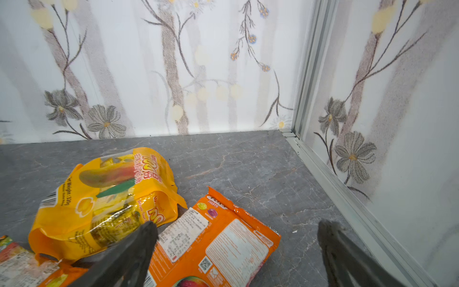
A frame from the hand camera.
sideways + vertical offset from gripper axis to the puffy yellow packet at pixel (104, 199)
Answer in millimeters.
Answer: 176 mm left, then 81 mm down.
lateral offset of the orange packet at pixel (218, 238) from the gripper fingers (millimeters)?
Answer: 20 mm left.
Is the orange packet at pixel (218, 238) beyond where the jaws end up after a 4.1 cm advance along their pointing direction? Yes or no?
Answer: Yes.
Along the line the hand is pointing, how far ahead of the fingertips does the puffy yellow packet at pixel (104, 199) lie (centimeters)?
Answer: 10.2 cm.
